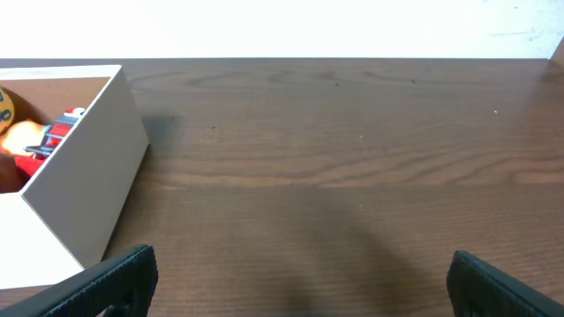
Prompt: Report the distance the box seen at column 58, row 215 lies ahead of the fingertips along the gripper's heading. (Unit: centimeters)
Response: 9.9 cm ahead.

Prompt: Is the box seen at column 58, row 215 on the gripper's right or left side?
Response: It's left for the box seen at column 58, row 215.

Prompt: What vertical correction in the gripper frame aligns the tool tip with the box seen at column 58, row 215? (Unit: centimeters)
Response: Move the gripper 4.8 cm down.

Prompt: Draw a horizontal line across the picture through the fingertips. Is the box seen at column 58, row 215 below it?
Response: No.

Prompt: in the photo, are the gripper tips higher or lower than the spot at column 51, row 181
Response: The gripper tips are lower in the photo.

